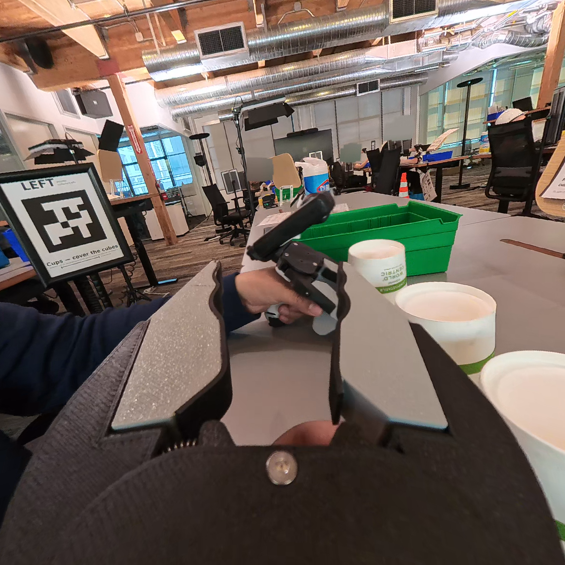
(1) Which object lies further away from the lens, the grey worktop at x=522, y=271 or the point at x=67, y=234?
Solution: The point at x=67, y=234.
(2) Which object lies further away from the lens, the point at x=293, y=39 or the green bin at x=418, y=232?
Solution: The point at x=293, y=39.
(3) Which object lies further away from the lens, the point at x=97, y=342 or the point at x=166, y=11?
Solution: The point at x=166, y=11.
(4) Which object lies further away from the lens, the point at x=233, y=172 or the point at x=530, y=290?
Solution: The point at x=233, y=172.
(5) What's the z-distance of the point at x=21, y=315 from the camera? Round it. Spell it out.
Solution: Thirty-four centimetres.
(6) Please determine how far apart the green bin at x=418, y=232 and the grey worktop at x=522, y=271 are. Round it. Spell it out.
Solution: Eighteen centimetres.
